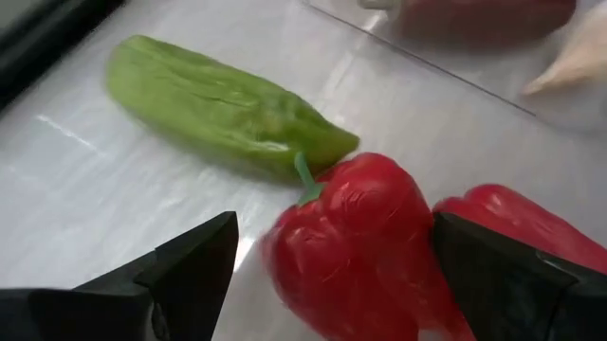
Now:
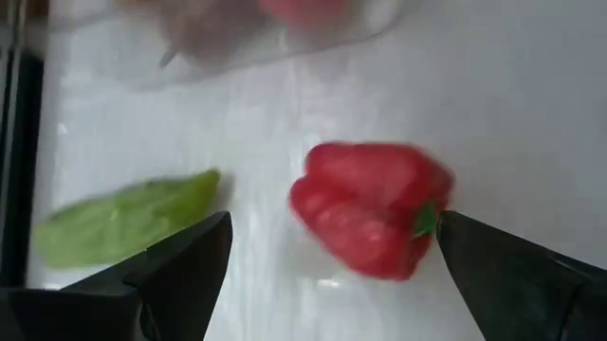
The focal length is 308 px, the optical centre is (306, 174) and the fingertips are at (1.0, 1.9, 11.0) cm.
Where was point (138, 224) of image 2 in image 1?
[261, 126]
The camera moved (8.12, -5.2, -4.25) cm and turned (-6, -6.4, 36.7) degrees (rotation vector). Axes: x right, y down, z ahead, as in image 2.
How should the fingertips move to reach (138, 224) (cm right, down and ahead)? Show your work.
Match in image 1: (261, 126)
Lens distortion: small
Without the rotation = (261, 126) rotated by (6, 6.4, -36.7) degrees = (263, 122)
Shift in x = 263 − 138 = 125 px
Pixels from centre = 263 − 306 = -43 px
Depth = (focal length × move right − pixels from centre × move ahead) / shift = (308 × 8.12 − (-43) × (-4.25)) / 125 = (2500.96 − 182.75) / 125 = 2318.21 / 125 = 18.5 cm
Right of the camera = (x − centre x) × depth / focal length = (138 − 306) × 18.5 / 308 = -10.1 cm
Down from the camera = (y − centre y) × depth / focal length = (224 − 174) × 18.5 / 308 = 3.0 cm
From the fingertips = (right, down, depth) − fingertips = (-10.1, 3.0, 18.5) − (1.0, 1.9, 11.0) = (-11.1, 1.1, 7.5) cm
Between the fingers? no
